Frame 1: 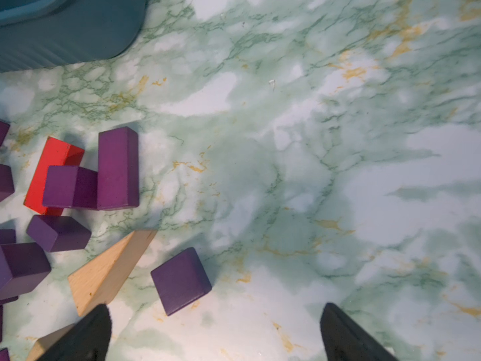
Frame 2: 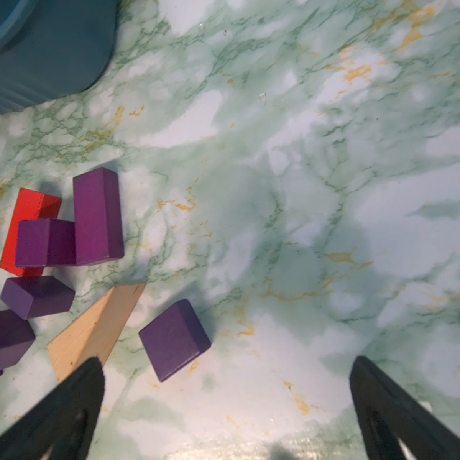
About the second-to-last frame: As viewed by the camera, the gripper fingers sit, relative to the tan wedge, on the right.
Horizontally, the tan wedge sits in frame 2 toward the left.
